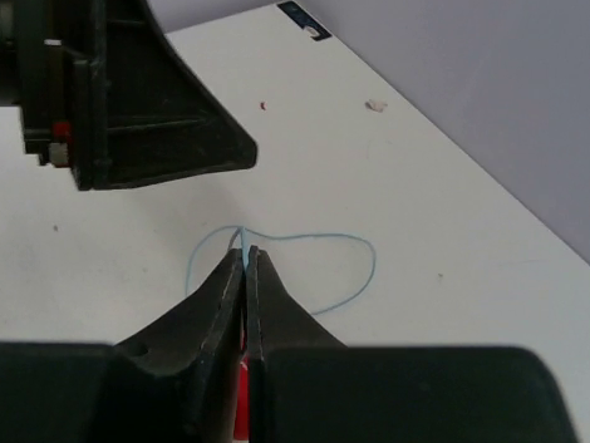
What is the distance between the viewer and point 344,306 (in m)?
0.503

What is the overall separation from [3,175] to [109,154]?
1.366 feet

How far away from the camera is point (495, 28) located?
56.0 cm

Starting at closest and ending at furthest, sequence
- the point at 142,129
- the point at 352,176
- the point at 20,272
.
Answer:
the point at 142,129 < the point at 20,272 < the point at 352,176

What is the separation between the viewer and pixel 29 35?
168 millimetres

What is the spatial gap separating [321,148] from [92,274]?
312 mm

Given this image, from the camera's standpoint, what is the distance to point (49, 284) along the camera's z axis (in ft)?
1.516

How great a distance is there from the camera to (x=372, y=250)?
1.798 feet

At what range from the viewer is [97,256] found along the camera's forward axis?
1.599ft

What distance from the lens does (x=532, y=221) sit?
0.610 m

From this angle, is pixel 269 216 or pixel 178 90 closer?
pixel 178 90

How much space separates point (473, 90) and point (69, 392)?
654 mm

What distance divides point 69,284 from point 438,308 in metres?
0.372

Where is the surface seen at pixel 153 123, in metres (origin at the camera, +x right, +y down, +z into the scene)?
(-0.058, -0.040, 0.198)

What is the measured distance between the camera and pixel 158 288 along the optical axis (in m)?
0.480

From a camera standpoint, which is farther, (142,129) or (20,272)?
(20,272)

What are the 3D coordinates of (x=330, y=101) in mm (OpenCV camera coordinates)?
(49, -167, 678)
